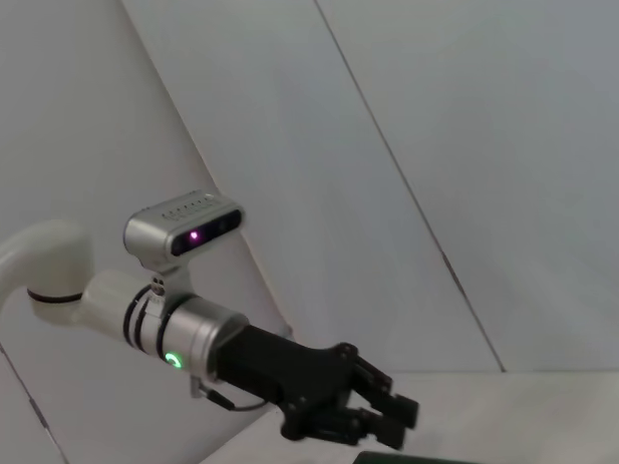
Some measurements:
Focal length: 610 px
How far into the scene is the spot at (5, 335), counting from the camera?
~86.3cm.
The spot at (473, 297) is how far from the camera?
~75.8cm.
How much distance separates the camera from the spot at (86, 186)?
~93.4cm.
